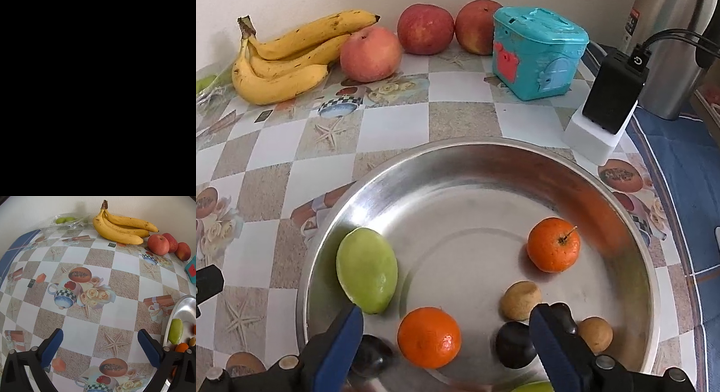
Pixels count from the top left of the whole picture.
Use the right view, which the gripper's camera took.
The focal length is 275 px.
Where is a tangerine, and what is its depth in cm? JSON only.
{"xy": [428, 336], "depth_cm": 14.0}
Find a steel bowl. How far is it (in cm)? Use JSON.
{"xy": [612, 204], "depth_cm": 16.8}
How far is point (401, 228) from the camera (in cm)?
19.7
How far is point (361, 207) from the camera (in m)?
0.18
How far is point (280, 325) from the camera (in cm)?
17.3
